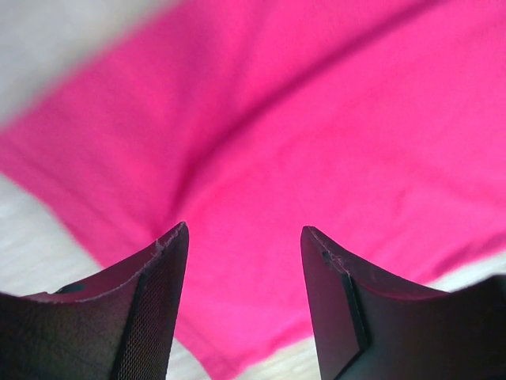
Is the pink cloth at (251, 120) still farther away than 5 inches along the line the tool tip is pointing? No
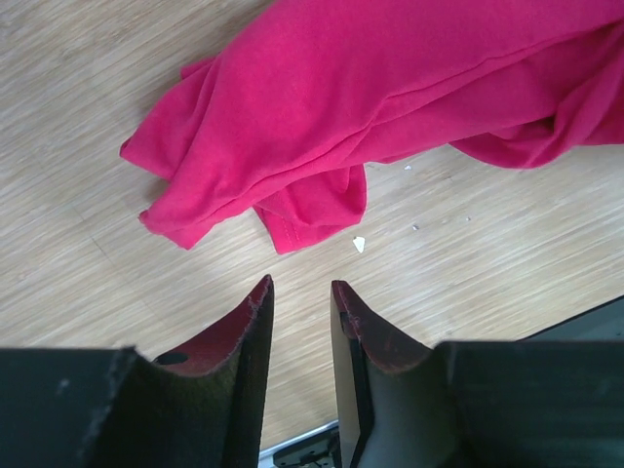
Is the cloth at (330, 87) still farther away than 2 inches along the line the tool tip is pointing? Yes
